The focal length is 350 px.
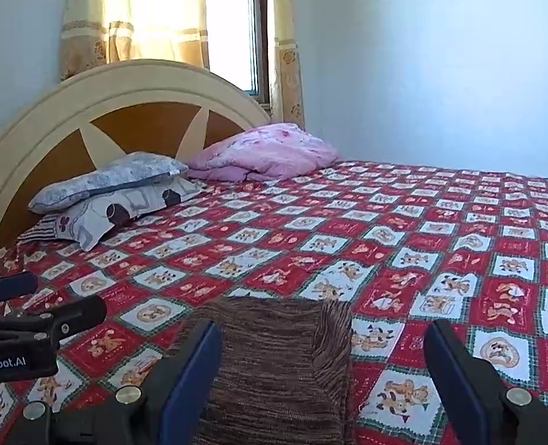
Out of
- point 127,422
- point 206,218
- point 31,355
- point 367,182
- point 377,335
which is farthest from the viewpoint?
point 367,182

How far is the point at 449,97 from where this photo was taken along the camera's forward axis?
204.5 centimetres

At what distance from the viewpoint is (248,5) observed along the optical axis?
1.919 meters

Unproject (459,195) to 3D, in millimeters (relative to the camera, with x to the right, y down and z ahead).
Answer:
(561, -86, 963)

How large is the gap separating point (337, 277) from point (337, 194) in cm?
56.2

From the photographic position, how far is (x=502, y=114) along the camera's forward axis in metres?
1.874

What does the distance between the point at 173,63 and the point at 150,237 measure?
0.943 m

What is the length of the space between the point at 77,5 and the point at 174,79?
1.868 feet

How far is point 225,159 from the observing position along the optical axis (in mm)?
1432

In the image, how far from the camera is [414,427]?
258 millimetres

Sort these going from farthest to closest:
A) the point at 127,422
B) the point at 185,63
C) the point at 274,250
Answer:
the point at 185,63 > the point at 274,250 > the point at 127,422

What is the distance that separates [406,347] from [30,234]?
105.1cm

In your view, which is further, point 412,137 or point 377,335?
point 412,137

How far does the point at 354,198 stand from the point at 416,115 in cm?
152.7

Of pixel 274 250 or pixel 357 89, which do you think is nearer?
pixel 274 250

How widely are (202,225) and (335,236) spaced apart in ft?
1.174

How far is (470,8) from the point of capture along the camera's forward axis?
1771 millimetres

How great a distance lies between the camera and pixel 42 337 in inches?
5.11

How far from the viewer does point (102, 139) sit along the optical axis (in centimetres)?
121.2

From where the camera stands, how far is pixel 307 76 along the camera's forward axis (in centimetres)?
246.1

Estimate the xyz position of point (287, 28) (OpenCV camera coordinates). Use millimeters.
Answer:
(49, -1189, 1930)

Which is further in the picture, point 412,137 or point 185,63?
point 412,137

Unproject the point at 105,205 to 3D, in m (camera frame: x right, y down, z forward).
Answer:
(-0.462, -0.047, 0.887)
